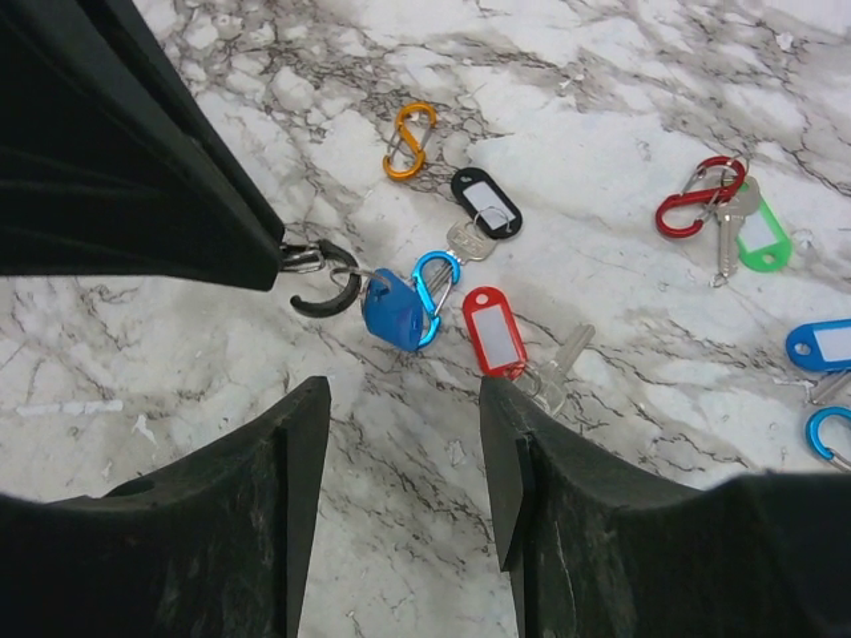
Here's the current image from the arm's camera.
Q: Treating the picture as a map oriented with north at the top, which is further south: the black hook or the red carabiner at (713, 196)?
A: the black hook
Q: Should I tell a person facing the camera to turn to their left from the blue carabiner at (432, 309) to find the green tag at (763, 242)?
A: yes
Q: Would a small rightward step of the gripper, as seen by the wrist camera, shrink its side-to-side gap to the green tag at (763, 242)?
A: yes
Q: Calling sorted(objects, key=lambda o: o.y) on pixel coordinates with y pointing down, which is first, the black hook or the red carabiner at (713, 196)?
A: the red carabiner
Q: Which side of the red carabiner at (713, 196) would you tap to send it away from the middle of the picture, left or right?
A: left
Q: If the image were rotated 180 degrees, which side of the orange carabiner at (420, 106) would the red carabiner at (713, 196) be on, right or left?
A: left
